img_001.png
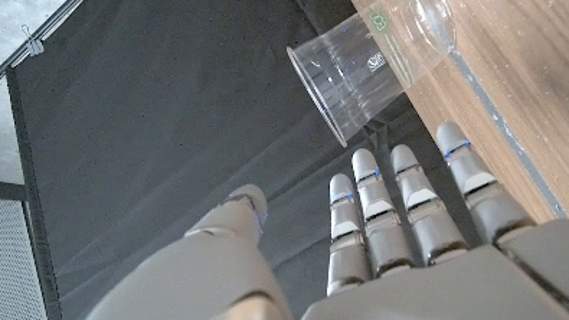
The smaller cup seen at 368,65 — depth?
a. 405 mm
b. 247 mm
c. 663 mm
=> b
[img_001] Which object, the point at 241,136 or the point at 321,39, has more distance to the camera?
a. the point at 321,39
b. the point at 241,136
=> b
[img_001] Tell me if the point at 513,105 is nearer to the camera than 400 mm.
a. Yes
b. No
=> a
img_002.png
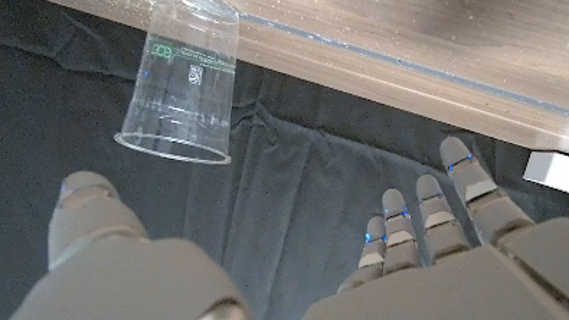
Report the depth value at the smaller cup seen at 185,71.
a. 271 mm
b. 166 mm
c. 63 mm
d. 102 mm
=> a
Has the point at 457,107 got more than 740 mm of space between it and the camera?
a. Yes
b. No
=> b
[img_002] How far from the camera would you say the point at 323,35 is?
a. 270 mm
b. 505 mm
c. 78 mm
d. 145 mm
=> a
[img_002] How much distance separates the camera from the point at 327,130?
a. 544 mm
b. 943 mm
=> a
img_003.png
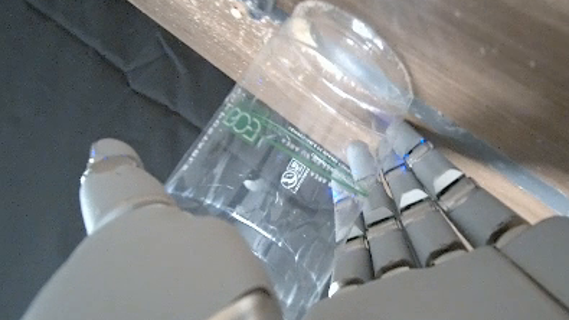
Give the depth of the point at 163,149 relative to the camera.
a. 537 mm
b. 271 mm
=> a
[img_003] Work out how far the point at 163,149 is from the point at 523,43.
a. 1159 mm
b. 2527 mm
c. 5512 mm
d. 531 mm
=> d
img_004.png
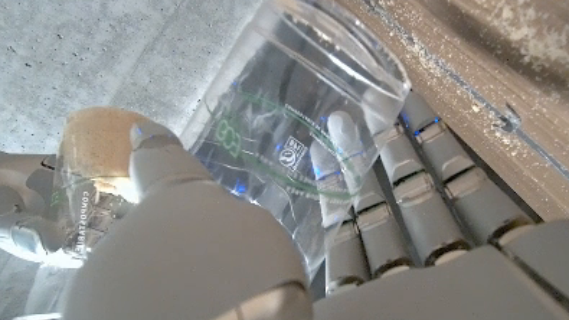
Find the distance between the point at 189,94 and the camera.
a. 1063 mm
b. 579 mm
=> a
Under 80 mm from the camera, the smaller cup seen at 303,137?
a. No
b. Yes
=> a
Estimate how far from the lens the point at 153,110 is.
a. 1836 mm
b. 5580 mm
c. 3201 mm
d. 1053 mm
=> d
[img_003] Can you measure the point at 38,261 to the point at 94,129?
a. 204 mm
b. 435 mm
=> a
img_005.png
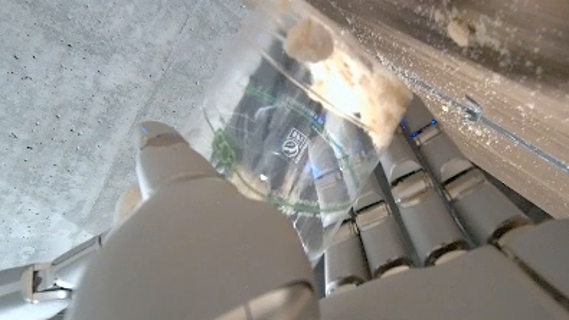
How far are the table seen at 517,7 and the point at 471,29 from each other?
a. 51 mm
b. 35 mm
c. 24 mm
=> b
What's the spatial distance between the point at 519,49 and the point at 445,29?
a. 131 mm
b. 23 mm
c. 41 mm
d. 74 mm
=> c
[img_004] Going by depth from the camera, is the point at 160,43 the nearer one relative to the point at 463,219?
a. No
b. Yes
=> a
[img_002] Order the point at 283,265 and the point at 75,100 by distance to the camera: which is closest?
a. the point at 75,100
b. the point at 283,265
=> b
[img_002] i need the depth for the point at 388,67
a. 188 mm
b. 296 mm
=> b
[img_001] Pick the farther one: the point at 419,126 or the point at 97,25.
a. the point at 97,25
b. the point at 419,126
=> a
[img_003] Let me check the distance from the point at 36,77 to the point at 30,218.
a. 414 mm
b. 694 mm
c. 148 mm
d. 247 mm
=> d
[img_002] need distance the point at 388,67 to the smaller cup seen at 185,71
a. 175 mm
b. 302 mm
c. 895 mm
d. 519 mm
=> a
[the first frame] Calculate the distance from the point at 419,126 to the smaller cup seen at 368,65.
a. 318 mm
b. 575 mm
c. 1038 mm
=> a
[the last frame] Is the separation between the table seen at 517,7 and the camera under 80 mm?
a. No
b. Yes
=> a
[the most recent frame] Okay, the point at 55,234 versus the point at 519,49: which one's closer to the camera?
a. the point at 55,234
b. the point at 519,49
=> b
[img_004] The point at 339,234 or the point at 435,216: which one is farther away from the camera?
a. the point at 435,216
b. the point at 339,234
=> b
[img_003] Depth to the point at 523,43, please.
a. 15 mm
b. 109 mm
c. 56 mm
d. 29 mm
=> c
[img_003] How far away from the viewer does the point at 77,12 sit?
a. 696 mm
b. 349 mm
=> a
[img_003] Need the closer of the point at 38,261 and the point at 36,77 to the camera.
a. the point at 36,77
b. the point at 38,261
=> b
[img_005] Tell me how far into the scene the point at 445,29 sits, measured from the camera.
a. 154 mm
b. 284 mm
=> a
